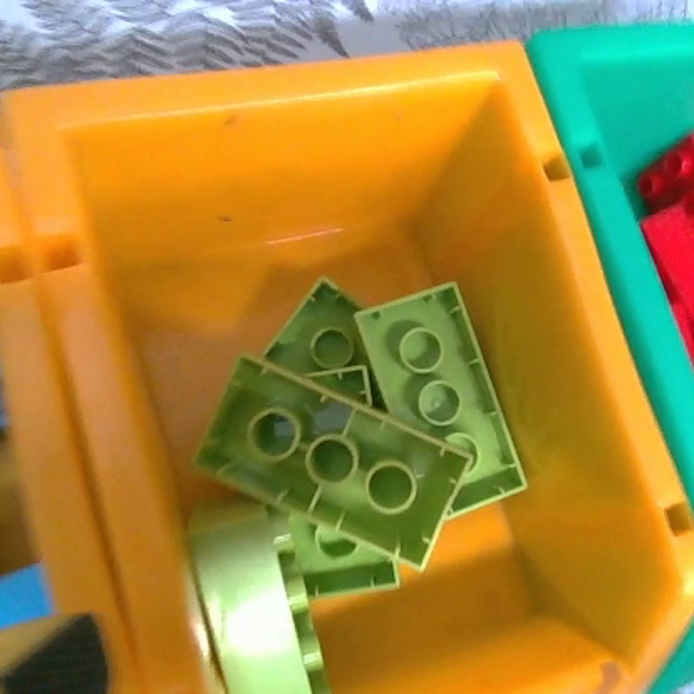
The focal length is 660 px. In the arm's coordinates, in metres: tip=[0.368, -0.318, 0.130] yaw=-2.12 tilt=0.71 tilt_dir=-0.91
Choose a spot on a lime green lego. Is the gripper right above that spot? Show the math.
Lime green lego: at (248, 585)
Going straight down, the gripper lands at: (309, 594)
Gap right in the picture ≈ -0.019 m
Gap up in the picture ≈ 0.005 m
Picture right, in the arm's axes = (cos(yaw), sin(yaw)) = (cos(-2.12), sin(-2.12)) = (-0.522, -0.853)
Picture up, in the arm's axes = (-sin(yaw), cos(yaw)) = (0.853, -0.522)
Move = gap right * picture right + gap up * picture up = -0.019 * (-0.522, -0.853) + 0.005 * (0.853, -0.522) = (0.014, 0.014) m
Goal = tip + move = (0.368, -0.318) + (0.014, 0.014) = (0.382, -0.304) m
Distance to move = sqrt(0.014^2 + 0.014^2) = 0.01980 m
Lined up (within 0.02 m)? 0.01980 < 0.02, so yes
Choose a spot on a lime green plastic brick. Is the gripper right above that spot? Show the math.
Lime green plastic brick: at (419, 342)
Going straight down, the gripper lands at: (309, 594)
Gap right in the picture ≈ 0.029 m
Gap up in the picture ≈ 0.072 m
Picture right, in the arm's axes = (cos(yaw), sin(yaw)) = (cos(-2.12), sin(-2.12)) = (-0.522, -0.853)
Picture up, in the arm's axes = (-sin(yaw), cos(yaw)) = (0.853, -0.522)
Move = gap right * picture right + gap up * picture up = 0.029 * (-0.522, -0.853) + 0.072 * (0.853, -0.522) = (0.046, -0.062) m
Goal = tip + move = (0.368, -0.318) + (0.046, -0.062) = (0.414, -0.380) m
Distance to move = sqrt(0.046^2 + (-0.062)^2) = 0.077 m
Lined up (within 0.02 m)? 0.077 >= 0.02, so no
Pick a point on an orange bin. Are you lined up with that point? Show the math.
Orange bin: at (193, 200)
Going straight down, the gripper lands at: (309, 594)
Gap right in the picture ≈ -0.036 m
Gap up in the picture ≈ 0.100 m
Picture right, in the arm's axes = (cos(yaw), sin(yaw)) = (cos(-2.12), sin(-2.12)) = (-0.522, -0.853)
Picture up, in the arm's axes = (-sin(yaw), cos(yaw)) = (0.853, -0.522)
Move = gap right * picture right + gap up * picture up = -0.036 * (-0.522, -0.853) + 0.100 * (0.853, -0.522) = (0.104, -0.021) m
Goal = tip + move = (0.368, -0.318) + (0.104, -0.021) = (0.472, -0.339) m
Distance to move = sqrt(0.104^2 + (-0.021)^2) = 0.106 m
Lined up (within 0.02 m)? 0.106 >= 0.02, so no
